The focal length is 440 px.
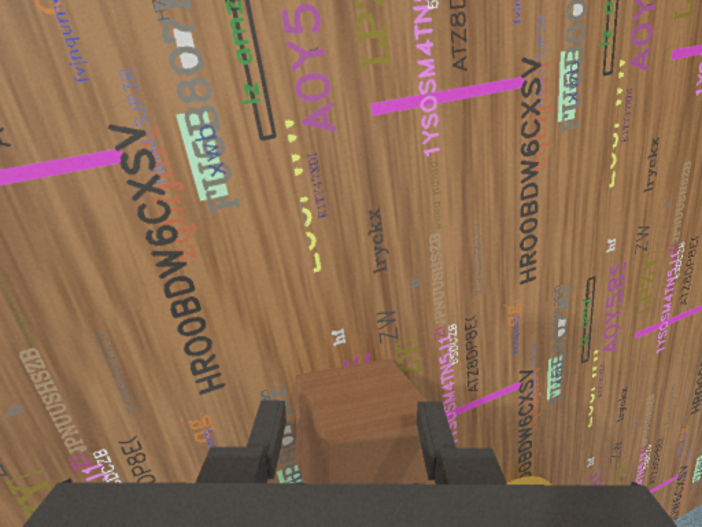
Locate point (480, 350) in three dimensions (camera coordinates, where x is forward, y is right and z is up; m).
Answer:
(0.245, 0.072, -0.048)

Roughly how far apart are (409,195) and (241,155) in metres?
0.07

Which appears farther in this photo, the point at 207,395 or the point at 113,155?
the point at 207,395

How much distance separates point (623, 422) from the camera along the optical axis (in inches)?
12.67

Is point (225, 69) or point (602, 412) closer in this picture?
point (225, 69)

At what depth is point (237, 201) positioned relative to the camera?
171mm

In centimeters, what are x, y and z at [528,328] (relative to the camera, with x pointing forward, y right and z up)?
(25.4, 10.1, -3.7)

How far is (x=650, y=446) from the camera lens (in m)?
0.35

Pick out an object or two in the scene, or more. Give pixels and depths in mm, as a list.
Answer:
- block (358, 426): 174 mm

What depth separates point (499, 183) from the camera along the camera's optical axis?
8.41 inches

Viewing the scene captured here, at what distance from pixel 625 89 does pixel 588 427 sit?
0.22m

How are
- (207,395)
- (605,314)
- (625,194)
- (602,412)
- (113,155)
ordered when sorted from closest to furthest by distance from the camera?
(113,155) < (207,395) < (625,194) < (605,314) < (602,412)

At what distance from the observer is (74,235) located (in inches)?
6.07

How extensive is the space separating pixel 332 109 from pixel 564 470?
0.29 m

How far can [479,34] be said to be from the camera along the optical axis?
185mm

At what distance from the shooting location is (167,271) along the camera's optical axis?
0.556 feet

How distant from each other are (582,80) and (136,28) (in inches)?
7.58

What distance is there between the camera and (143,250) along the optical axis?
0.16 metres
